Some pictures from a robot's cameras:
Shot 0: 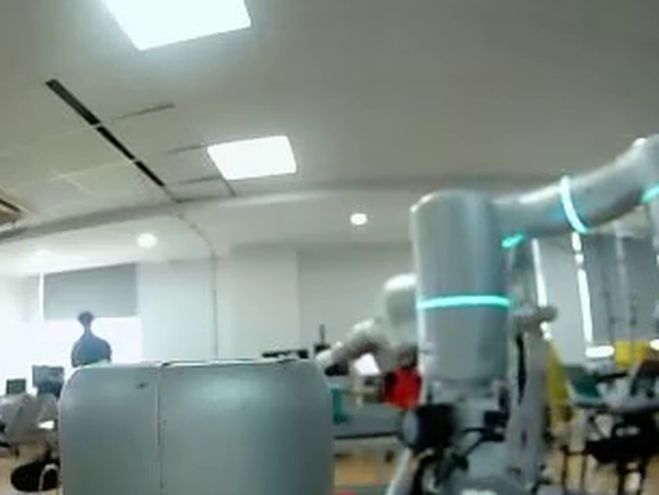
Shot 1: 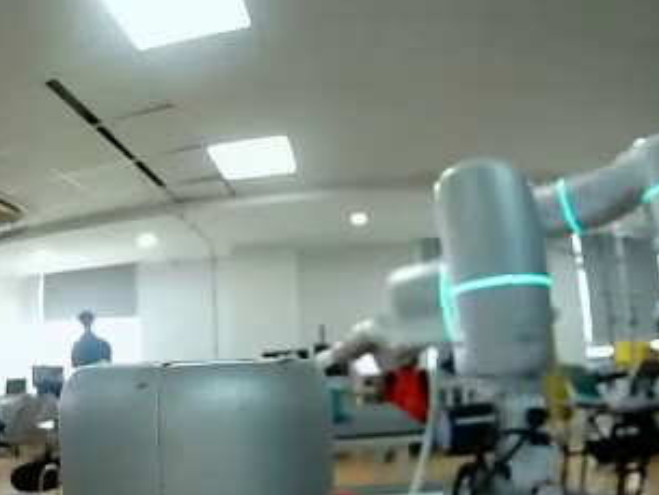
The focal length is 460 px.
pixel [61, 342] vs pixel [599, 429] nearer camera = Pixel [599, 429].
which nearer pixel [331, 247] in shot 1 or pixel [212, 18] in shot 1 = Pixel [212, 18] in shot 1.
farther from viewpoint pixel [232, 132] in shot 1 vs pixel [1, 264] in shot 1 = Pixel [1, 264] in shot 1.
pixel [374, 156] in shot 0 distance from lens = 378 cm.
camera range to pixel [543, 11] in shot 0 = 208 cm.
